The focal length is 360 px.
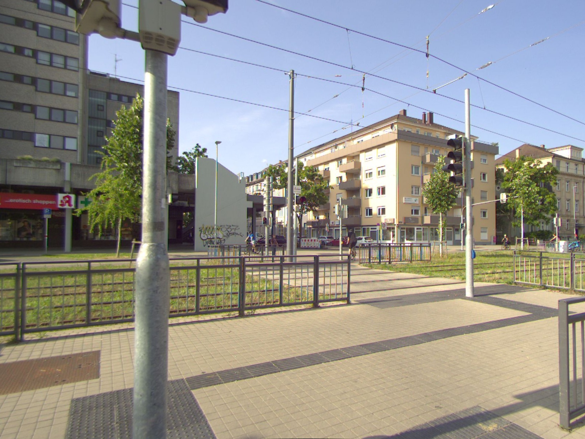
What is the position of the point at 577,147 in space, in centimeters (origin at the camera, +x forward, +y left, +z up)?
(7265, -5999, 1461)

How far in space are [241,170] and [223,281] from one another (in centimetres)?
2650

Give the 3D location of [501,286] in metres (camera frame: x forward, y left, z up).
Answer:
(8.57, -5.12, -1.58)

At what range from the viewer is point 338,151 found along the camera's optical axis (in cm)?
5966

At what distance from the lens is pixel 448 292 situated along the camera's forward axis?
26.1 feet

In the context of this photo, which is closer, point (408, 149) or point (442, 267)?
point (442, 267)

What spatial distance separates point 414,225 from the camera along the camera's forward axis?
164 ft

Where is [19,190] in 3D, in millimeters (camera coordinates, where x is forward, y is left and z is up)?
(32833, 23833, 2440)

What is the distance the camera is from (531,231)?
57562 mm

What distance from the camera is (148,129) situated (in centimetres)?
184

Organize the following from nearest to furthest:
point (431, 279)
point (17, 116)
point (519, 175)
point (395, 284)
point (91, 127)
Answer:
point (395, 284), point (431, 279), point (519, 175), point (17, 116), point (91, 127)

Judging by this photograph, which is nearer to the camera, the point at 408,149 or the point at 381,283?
the point at 381,283

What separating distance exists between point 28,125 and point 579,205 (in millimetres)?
93631

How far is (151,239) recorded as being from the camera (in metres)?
1.85

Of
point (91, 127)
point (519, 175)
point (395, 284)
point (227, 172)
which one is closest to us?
point (395, 284)

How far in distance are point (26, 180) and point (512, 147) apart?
84.3 metres

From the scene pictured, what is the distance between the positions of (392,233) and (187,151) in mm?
29831

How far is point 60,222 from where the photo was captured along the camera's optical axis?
34.2m

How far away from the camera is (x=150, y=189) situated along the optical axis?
1.86 m

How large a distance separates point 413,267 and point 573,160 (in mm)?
79046

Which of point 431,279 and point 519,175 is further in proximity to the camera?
point 519,175

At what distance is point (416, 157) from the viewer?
1982 inches

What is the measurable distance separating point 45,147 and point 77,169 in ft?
45.7
